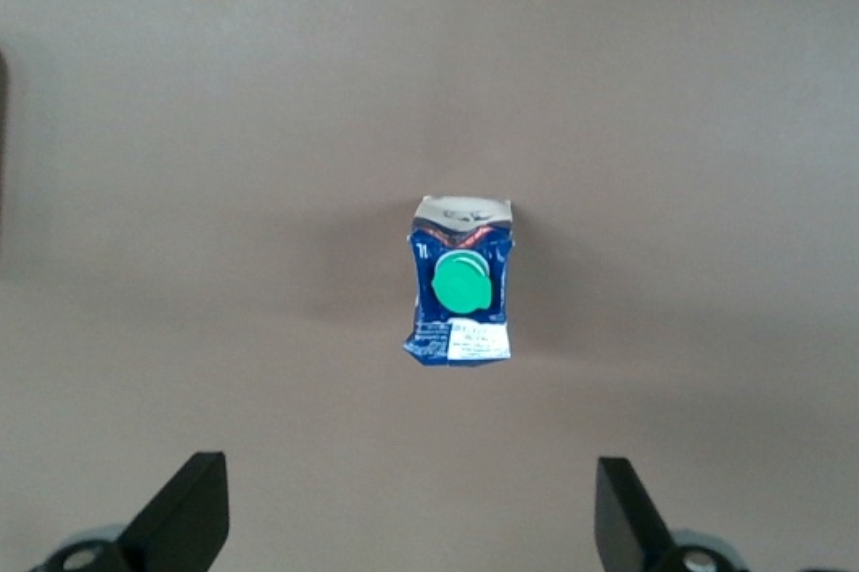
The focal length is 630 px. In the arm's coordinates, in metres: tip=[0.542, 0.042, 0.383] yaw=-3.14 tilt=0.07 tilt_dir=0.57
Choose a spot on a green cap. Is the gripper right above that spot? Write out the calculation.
Green cap: pixel (461, 282)
Going straight down, the gripper lands at: (455, 300)
Error right in the image ≈ 0.003 m
Error up in the image ≈ 0.010 m
Image right, in the arm's axes = (cos(yaw), sin(yaw)) = (cos(-3.14), sin(-3.14)) = (-1.000, -0.002)
Image up, in the arm's axes = (-sin(yaw), cos(yaw)) = (0.002, -1.000)
Move = error right × image right + error up × image up = 0.003 × (-1.000, -0.002) + 0.010 × (0.002, -1.000) = (-0.003, -0.010) m
New position = tip + move = (0.542, 0.042) + (-0.003, -0.010) = (0.539, 0.032) m
Distance to move = √((-0.003)² + (-0.010)²) = 0.010 m
Lined up (within 0.02 m)? 0.010 < 0.02, so yes
